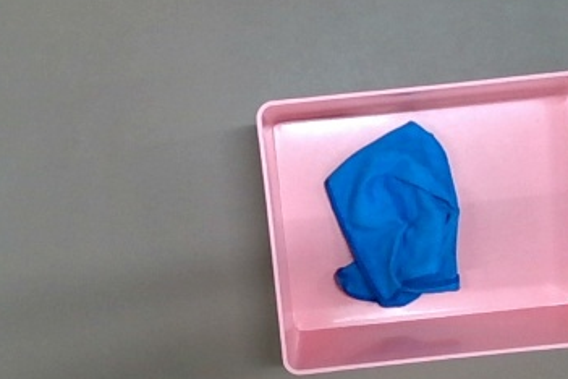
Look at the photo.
Query: After a vertical flip of this frame, where would the blue cloth wad appear: right or left?
Result: right
Query: Which way should the blue cloth wad be pushed to move it toward the nearest side edge of the photo, right or left?
Result: right
